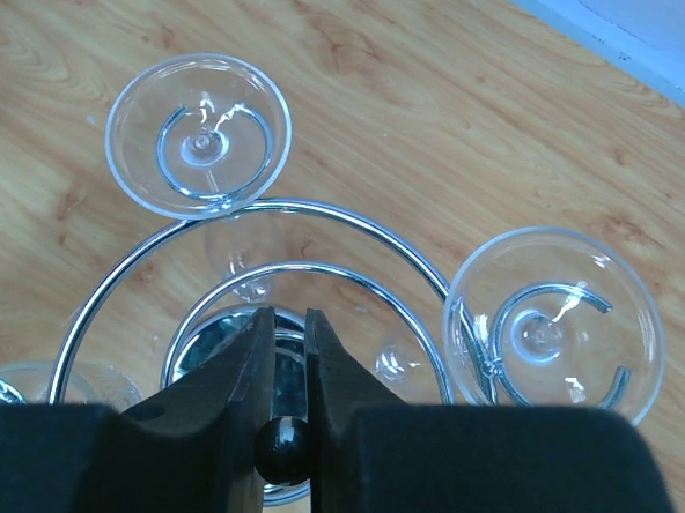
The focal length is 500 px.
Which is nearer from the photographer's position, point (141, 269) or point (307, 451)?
point (307, 451)

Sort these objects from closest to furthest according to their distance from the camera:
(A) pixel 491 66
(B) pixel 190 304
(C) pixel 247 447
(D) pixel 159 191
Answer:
(C) pixel 247 447
(D) pixel 159 191
(B) pixel 190 304
(A) pixel 491 66

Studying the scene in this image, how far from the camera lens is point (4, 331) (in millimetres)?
377

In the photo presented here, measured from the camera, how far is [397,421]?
0.111ft

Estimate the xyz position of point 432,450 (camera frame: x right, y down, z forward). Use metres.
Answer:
(0.006, 0.013, 0.033)

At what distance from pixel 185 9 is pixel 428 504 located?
0.525 m

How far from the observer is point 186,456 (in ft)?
0.160

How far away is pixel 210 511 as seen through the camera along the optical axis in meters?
0.061

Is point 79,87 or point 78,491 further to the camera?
point 79,87

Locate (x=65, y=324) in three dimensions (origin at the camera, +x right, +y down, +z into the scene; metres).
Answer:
(-0.223, 0.054, 0.385)

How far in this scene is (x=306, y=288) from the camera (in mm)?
418

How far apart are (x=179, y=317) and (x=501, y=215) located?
0.295 m

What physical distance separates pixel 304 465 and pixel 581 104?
1.648 feet

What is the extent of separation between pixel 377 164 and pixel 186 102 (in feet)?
0.916

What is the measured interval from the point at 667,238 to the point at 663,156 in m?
0.082

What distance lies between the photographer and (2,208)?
399mm

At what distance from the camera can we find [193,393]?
0.082m

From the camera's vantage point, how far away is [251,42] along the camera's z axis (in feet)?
1.526

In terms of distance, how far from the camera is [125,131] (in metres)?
0.181

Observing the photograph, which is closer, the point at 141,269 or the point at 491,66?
the point at 141,269

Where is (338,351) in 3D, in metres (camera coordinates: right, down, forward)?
(-0.001, 0.020, 0.107)

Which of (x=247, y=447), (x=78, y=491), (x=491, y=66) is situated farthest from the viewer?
(x=491, y=66)

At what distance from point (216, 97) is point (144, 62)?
0.312m
